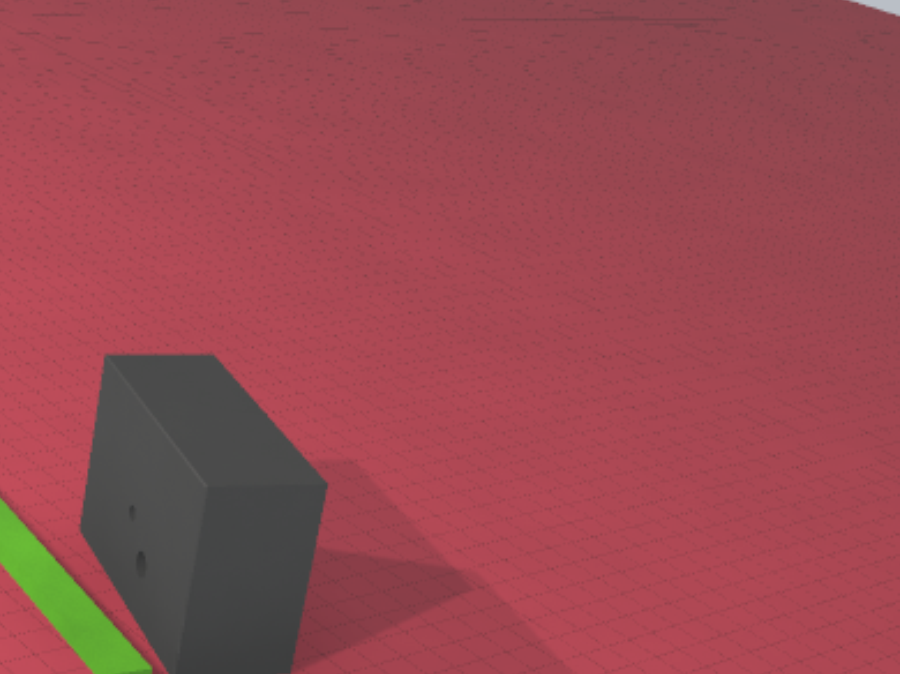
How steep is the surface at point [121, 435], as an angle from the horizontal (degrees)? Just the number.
90

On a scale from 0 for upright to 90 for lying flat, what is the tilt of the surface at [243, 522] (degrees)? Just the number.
0

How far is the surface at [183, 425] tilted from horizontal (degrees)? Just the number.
0

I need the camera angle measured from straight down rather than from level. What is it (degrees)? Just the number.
71

